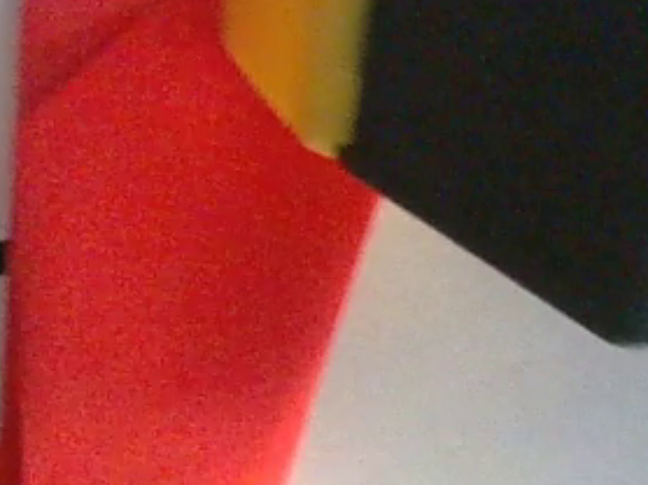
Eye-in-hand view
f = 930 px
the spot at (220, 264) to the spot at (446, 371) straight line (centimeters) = 4.4
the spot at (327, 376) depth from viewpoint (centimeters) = 13.5
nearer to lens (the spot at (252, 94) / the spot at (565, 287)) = spot at (565, 287)
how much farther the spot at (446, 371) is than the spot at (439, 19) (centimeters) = 6.4
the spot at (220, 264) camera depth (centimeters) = 12.6
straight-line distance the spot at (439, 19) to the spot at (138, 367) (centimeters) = 6.1
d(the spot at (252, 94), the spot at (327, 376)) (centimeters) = 4.2
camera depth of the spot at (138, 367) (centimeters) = 11.9
